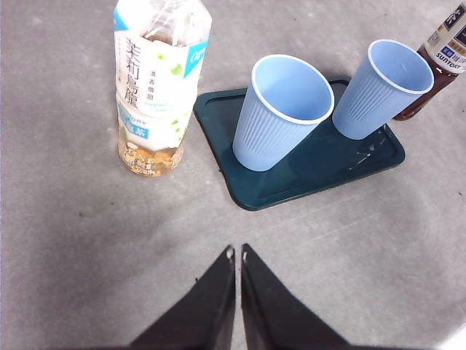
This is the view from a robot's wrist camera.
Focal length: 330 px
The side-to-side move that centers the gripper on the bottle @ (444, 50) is 25 centimetres right.
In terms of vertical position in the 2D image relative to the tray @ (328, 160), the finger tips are further down.
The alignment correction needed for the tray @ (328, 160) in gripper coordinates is 11 centimetres right and 6 centimetres down.
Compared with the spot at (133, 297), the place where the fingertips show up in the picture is higher.
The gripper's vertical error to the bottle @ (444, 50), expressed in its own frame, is 7 centimetres up.
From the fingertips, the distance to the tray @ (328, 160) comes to 32 centimetres.
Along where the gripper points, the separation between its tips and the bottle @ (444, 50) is 32 centimetres.
